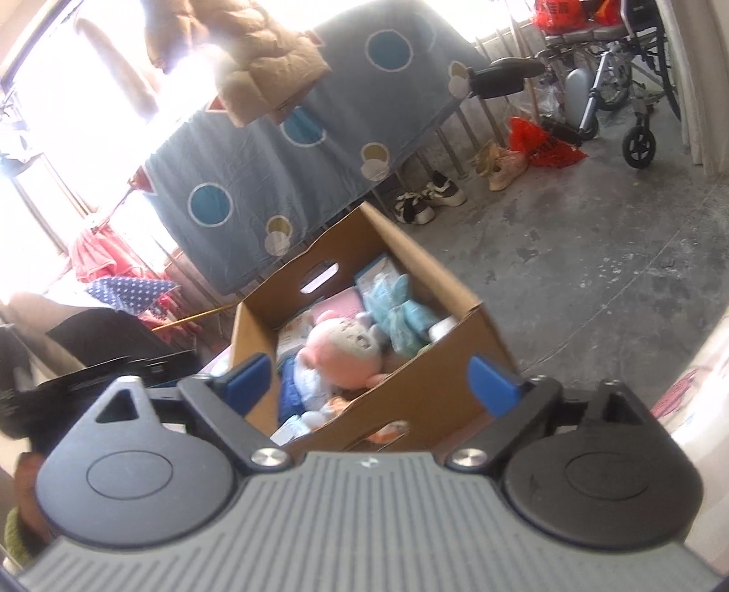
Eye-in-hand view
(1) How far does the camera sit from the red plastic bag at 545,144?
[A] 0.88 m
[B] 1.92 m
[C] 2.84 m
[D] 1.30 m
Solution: D
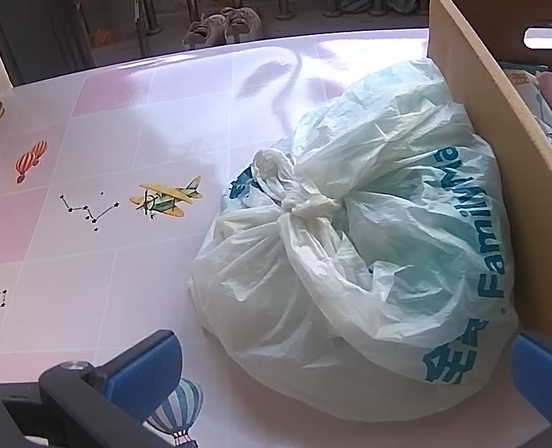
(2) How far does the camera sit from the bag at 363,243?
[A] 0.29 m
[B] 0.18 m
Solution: A
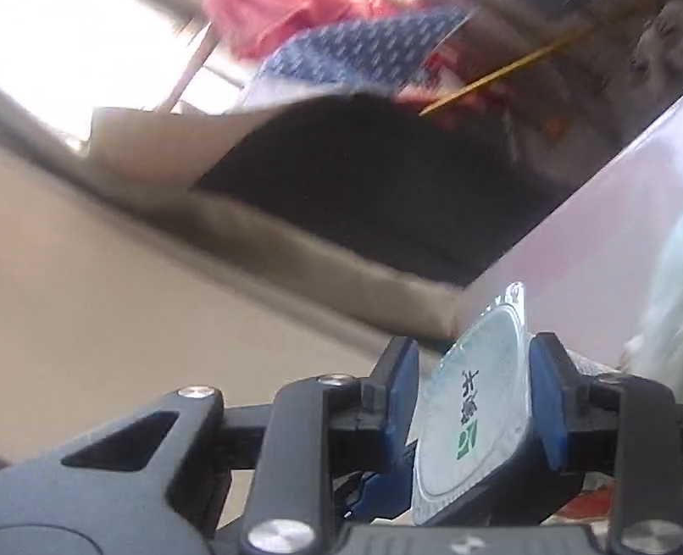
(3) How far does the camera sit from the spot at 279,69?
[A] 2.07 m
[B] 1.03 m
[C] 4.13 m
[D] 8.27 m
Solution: B
